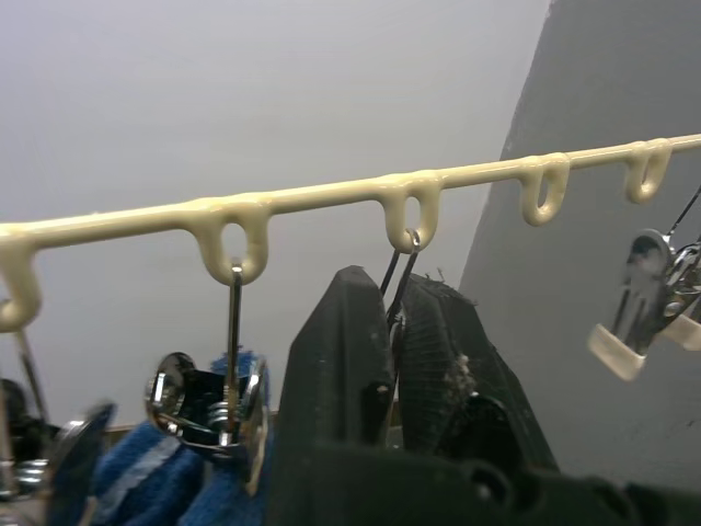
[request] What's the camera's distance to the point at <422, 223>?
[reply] ~116 millimeters
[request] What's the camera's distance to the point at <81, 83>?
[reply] ~670 millimeters
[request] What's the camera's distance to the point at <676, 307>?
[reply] ~146 millimeters
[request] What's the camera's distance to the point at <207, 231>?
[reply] ~97 millimeters
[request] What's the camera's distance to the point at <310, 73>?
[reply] ~760 millimeters
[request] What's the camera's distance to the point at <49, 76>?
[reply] ~655 millimeters
